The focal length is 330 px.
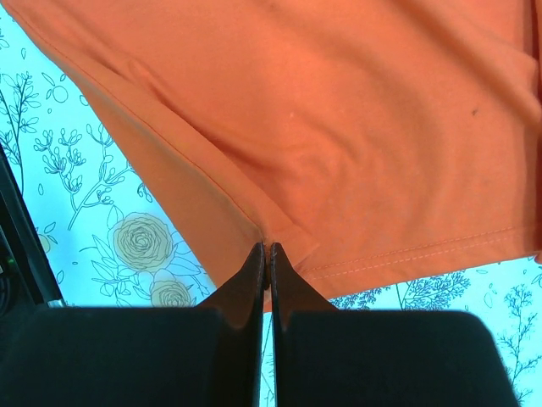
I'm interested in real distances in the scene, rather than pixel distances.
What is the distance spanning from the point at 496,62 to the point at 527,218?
9.1 centimetres

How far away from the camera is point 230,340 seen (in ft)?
0.142

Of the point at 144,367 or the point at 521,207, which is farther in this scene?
the point at 521,207

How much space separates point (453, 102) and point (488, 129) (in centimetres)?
2.6

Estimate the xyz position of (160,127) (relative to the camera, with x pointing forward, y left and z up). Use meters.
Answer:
(0.174, 0.058, 0.042)

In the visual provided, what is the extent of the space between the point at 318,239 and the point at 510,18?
0.153m

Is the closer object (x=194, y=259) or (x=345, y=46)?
(x=345, y=46)

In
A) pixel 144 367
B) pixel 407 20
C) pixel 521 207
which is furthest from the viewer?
pixel 521 207

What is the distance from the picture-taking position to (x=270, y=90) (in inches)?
7.15

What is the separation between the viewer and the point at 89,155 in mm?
195

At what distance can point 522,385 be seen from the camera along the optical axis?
22.4 cm

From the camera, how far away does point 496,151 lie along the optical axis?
18.6cm

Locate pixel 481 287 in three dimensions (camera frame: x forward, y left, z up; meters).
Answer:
(0.208, -0.133, -0.051)

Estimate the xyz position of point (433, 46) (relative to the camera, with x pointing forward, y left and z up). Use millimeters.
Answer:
(174, -85, 85)

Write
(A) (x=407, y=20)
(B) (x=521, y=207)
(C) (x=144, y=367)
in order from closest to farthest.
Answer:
1. (C) (x=144, y=367)
2. (A) (x=407, y=20)
3. (B) (x=521, y=207)

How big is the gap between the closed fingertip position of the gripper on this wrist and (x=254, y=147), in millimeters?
66

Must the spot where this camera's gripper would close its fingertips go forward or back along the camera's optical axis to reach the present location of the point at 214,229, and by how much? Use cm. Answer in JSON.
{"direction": "forward", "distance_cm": 3.7}

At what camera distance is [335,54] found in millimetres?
176

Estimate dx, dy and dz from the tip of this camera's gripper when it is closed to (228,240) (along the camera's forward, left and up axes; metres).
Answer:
(0.036, 0.023, 0.001)

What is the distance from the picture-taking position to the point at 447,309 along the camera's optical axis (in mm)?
212

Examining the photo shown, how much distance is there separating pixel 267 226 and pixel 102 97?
112 mm

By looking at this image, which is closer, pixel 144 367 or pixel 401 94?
pixel 144 367

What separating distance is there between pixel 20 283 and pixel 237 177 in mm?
159

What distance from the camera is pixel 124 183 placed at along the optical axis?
0.651 feet

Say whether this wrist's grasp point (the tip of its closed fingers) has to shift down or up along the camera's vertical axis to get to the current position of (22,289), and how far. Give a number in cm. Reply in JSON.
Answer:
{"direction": "down", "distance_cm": 3.4}

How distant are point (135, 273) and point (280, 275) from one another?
0.142m

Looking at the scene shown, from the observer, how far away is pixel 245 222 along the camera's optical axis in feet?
0.576
